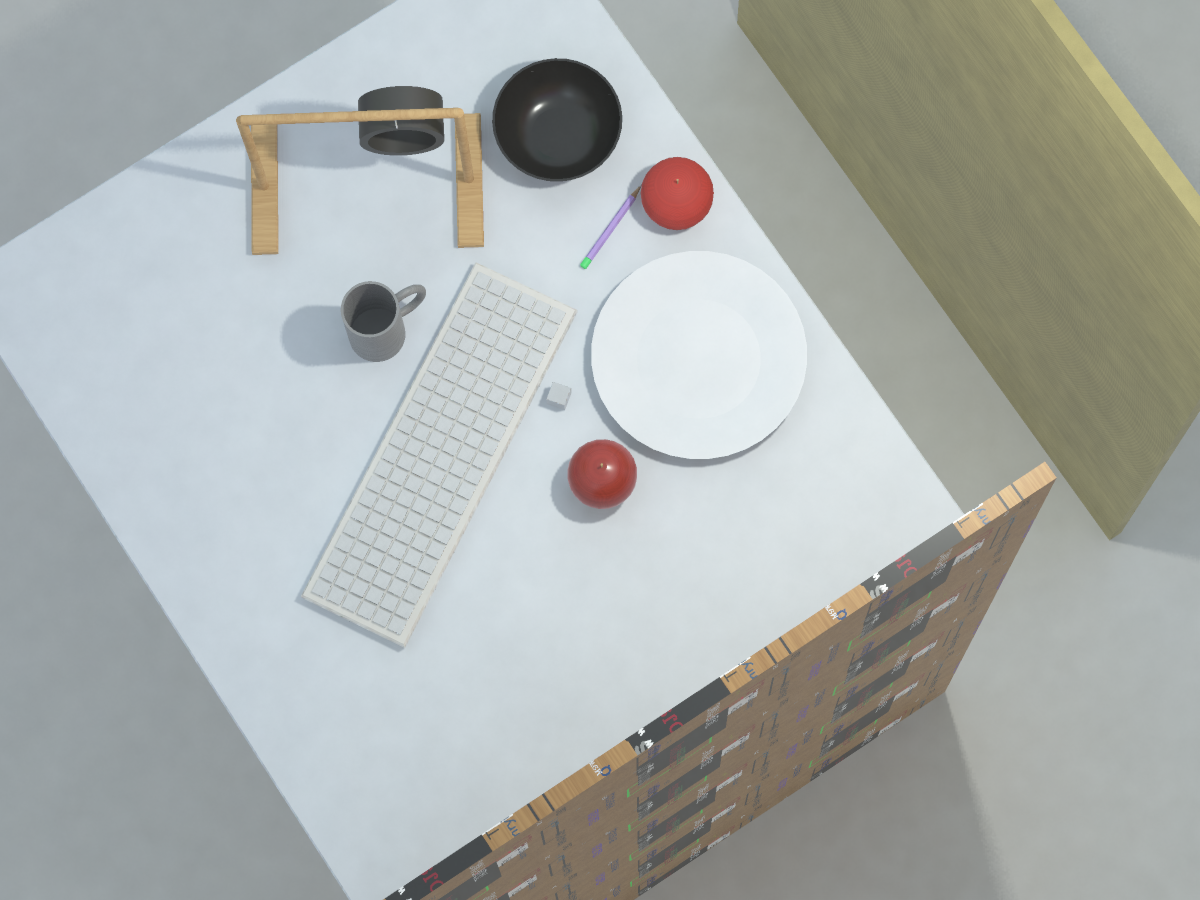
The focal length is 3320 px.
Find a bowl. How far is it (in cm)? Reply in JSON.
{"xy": [557, 119], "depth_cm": 384.8}
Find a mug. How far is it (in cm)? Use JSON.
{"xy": [377, 318], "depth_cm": 379.3}
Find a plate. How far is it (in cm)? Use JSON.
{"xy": [699, 354], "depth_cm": 377.8}
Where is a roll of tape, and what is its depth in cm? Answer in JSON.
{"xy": [407, 130], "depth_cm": 373.4}
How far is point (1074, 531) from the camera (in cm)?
458.6
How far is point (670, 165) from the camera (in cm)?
376.2
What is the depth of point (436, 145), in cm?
371.1
